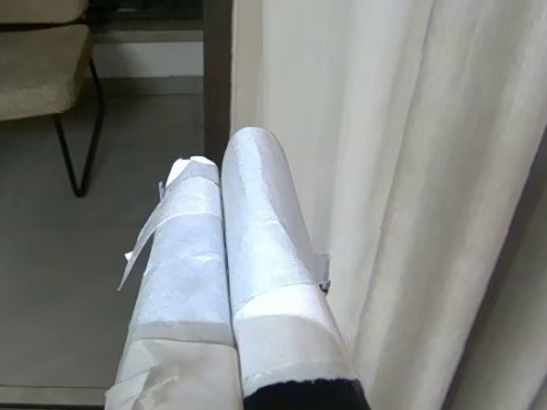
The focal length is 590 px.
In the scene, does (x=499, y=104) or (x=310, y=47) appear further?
(x=310, y=47)

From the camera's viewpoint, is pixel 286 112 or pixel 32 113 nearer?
pixel 286 112

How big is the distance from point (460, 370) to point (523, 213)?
0.23m

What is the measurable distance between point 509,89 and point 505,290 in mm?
236

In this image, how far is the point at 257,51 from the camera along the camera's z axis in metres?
0.72

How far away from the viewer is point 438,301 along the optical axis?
1.944ft

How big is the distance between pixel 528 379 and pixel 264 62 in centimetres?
45.1

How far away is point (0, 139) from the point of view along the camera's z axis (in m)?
2.15

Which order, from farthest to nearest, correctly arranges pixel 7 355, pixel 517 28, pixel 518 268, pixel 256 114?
pixel 7 355 → pixel 256 114 → pixel 518 268 → pixel 517 28

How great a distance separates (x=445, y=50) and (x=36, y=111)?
147.3cm

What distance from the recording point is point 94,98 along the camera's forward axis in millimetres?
2393

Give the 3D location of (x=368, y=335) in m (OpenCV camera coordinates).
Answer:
(0.107, 0.154, 0.719)

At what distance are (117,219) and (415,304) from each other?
4.604 ft

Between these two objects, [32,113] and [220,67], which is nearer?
[220,67]

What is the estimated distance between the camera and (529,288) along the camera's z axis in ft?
1.98

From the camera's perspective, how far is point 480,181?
506 millimetres

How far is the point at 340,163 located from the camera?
2.354 ft

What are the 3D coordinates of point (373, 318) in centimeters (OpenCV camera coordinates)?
(10.9, 12.9, 69.3)

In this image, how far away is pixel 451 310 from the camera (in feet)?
1.92

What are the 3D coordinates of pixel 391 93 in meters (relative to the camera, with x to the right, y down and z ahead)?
(0.116, -0.113, 0.628)

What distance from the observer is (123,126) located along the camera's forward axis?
225.4 centimetres

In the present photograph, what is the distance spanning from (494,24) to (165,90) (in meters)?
2.15

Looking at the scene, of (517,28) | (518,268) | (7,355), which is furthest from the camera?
(7,355)
